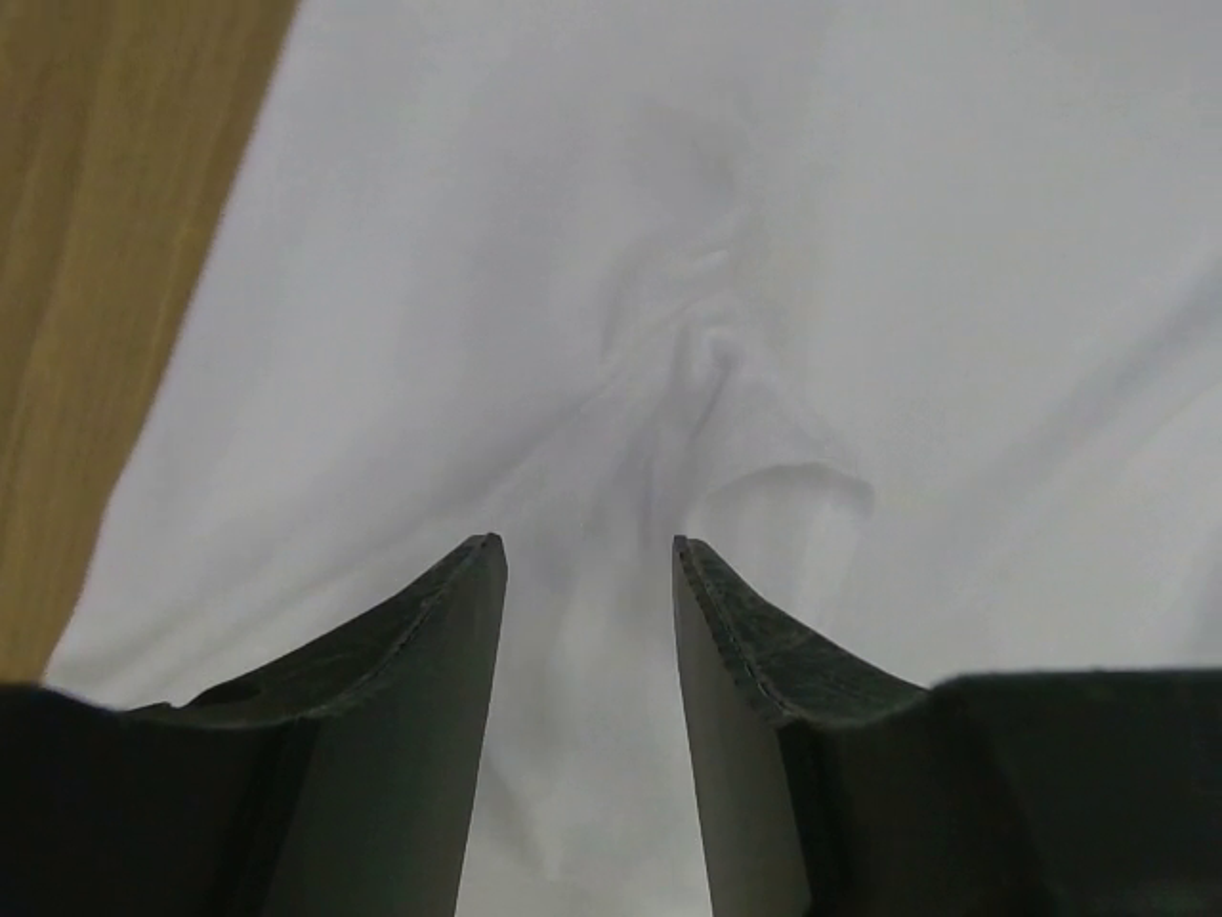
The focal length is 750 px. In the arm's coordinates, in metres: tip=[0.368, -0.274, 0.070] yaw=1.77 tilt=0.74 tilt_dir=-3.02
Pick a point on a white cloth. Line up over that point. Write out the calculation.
White cloth: pixel (833, 287)
Going straight down, the gripper lands at: (582, 503)
Offset right in the image ≈ 0.064 m
Offset up in the image ≈ 0.055 m
Image right, in the arm's axes = (cos(yaw), sin(yaw)) = (cos(1.77), sin(1.77)) = (-0.198, 0.980)
Image up, in the arm's axes = (-sin(yaw), cos(yaw)) = (-0.980, -0.198)
Move = offset right × image right + offset up × image up = 0.064 × (-0.198, 0.980) + 0.055 × (-0.980, -0.198) = (-0.067, 0.052) m
New position = tip + move = (0.368, -0.274) + (-0.067, 0.052) = (0.301, -0.222) m
Length of the move = √((-0.067)² + 0.052²) = 0.085 m
Lined up already (within 0.02 m)? 0.085 ≥ 0.02, so no
